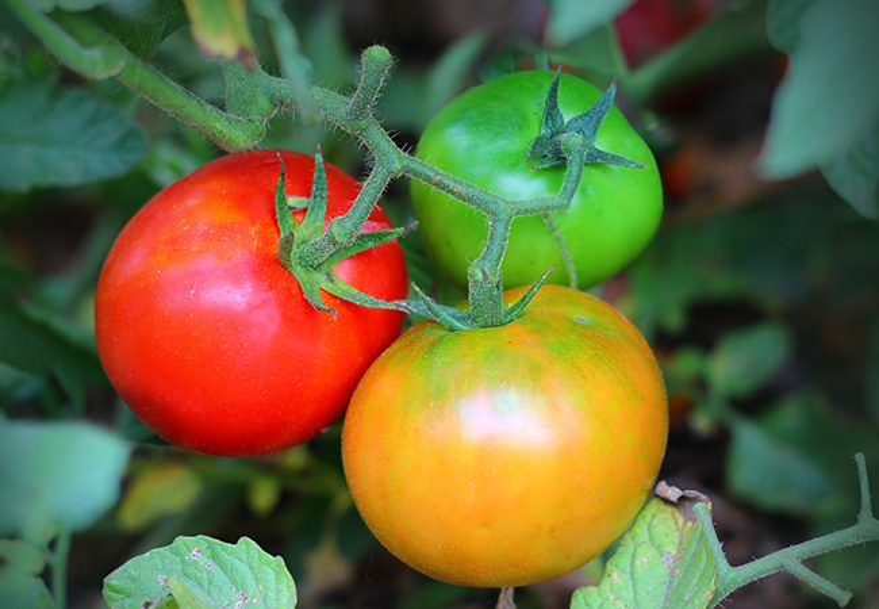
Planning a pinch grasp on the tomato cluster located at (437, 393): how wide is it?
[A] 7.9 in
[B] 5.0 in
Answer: [B] 5.0 in
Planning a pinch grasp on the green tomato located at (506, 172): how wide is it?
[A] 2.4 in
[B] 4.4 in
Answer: [A] 2.4 in
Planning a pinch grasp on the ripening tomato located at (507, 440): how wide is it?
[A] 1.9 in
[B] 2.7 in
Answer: [B] 2.7 in
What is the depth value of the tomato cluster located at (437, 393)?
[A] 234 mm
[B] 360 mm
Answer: [A] 234 mm
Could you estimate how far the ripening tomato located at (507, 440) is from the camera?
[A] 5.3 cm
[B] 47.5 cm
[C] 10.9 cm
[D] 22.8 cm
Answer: [D] 22.8 cm
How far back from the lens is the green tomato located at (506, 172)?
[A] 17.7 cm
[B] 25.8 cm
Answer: [B] 25.8 cm
